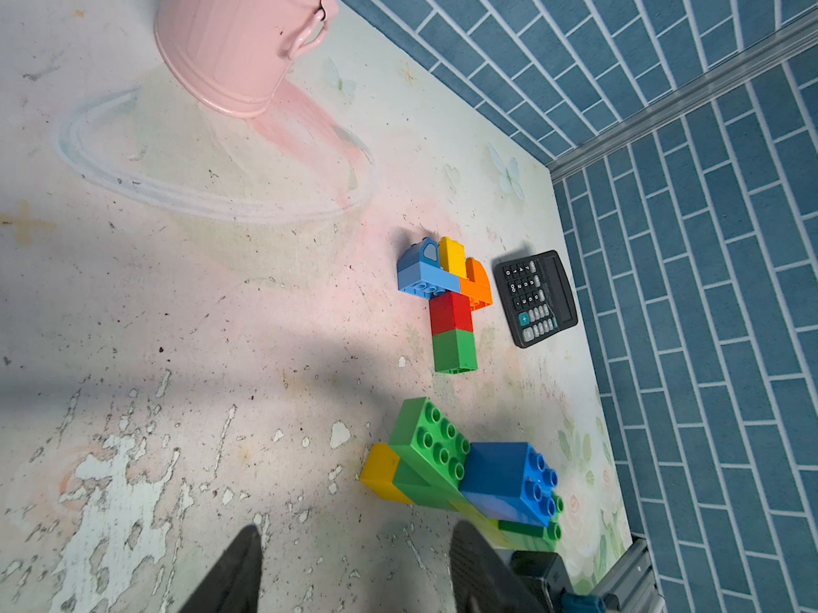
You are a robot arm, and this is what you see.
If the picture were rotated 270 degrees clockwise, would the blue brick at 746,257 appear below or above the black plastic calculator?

above

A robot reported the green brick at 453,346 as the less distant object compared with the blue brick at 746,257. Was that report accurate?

yes

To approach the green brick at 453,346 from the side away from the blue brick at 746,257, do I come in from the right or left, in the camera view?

left

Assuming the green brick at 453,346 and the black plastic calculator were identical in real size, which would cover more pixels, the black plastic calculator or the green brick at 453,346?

the green brick

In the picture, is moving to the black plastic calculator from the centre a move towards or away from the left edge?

away from

